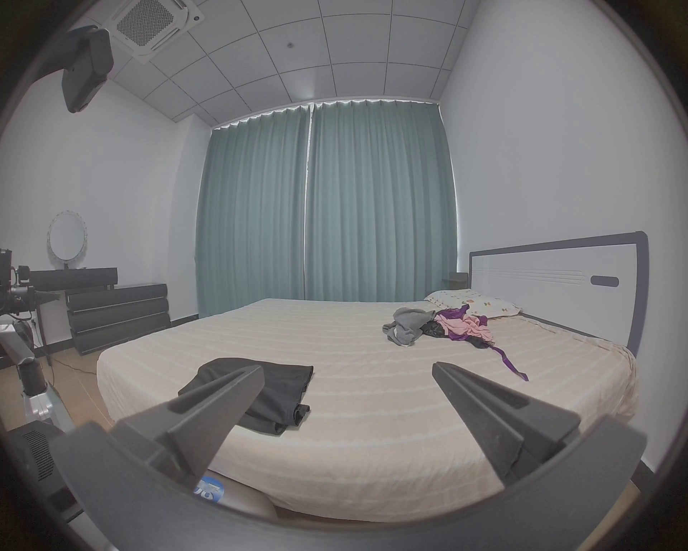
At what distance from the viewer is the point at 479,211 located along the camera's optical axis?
4.495ft

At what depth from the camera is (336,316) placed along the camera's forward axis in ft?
3.730

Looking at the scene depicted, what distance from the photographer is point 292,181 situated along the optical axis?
196.4 cm

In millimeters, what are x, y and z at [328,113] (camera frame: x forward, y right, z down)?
(1882, -194, -2055)

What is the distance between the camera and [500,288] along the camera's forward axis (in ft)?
3.624

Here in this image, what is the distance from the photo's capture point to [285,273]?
202.8cm

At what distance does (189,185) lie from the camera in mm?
1886

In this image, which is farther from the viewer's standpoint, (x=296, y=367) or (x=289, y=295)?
(x=289, y=295)

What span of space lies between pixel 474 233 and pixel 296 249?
181.4 cm

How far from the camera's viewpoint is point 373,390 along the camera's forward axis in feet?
1.381

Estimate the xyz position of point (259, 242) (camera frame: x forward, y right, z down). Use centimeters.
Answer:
(204.1, -97.8, -38.7)

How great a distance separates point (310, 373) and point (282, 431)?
8.12 inches

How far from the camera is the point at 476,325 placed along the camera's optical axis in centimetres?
68.5

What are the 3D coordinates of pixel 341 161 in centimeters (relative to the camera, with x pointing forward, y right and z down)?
(190.4, -2.7, -128.7)

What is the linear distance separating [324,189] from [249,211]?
0.958m

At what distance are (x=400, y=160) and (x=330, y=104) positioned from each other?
1.225 m

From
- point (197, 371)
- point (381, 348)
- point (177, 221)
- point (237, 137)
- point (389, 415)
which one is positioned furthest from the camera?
point (237, 137)

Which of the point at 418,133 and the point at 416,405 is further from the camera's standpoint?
the point at 418,133

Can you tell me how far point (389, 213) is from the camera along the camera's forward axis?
1.886 m

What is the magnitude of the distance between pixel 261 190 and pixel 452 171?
7.418 ft

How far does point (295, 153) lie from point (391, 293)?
1.979 m

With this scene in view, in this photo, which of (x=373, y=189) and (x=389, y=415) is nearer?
(x=389, y=415)

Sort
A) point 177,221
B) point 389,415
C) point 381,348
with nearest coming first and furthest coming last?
point 389,415
point 381,348
point 177,221
